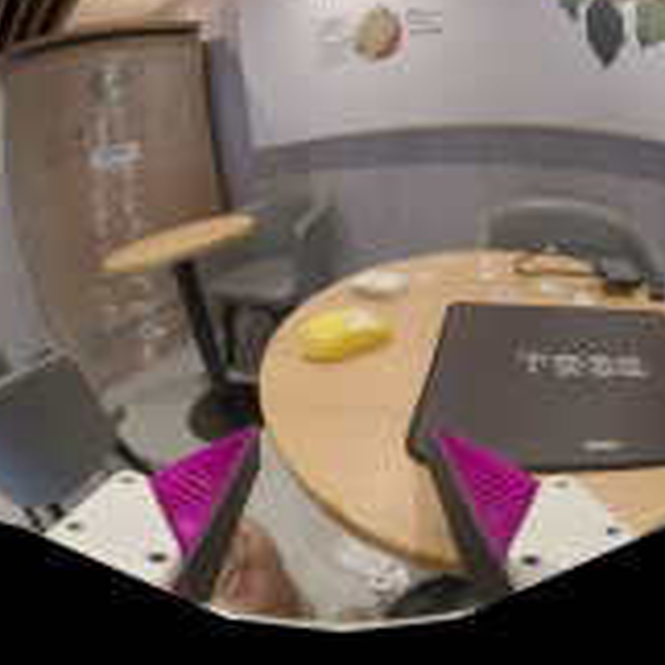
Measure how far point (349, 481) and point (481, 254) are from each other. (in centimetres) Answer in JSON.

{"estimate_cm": 49.8}

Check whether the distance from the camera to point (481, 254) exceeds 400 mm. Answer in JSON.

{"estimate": true}

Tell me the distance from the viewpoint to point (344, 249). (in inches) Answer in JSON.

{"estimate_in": 74.0}

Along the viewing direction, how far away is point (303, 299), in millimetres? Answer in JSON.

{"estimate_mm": 1621}

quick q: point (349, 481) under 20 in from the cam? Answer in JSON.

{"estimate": true}

